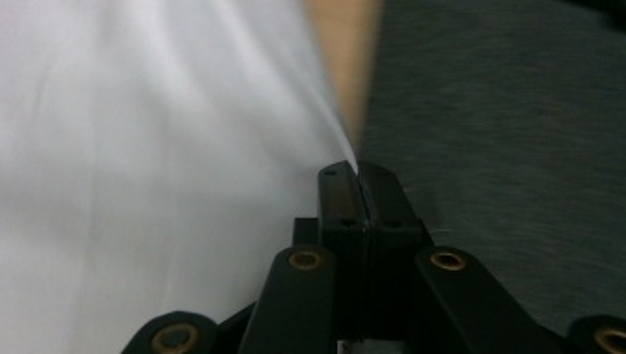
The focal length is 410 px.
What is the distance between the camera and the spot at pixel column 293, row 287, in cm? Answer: 6.6cm.
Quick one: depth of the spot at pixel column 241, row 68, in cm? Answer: 18.4cm.
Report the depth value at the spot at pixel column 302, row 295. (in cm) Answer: 6.4cm.
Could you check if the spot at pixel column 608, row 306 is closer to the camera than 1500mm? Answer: Yep.
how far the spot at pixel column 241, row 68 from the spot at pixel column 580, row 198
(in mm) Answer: 1000mm.
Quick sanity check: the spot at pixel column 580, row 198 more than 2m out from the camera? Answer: Nope.
